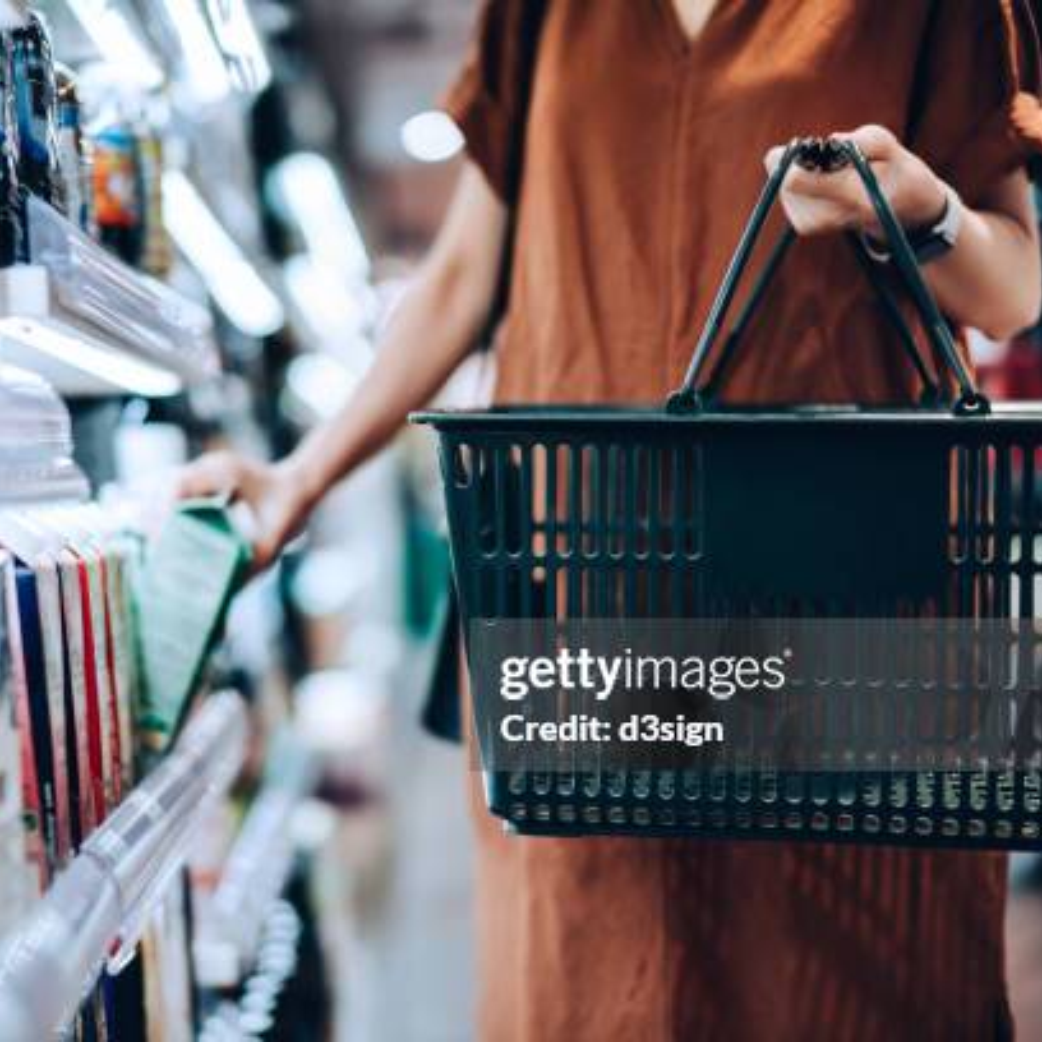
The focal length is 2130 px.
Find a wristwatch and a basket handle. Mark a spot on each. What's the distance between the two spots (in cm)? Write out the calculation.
Wristwatch: at (925, 236), depth ≈ 121.4 cm
Basket handle: at (777, 254), depth ≈ 117.3 cm
Offset in the image plane ≈ 9.4 cm
Depth offset = 121.4 − 117.3 = 4.1 cm
Distance = √(offset in the image plane² + depth offset²) = √(9.4² + 4.1²) = 10.3 cm
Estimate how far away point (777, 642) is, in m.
1.126
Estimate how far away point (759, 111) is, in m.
1.279
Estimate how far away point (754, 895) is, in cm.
130.7
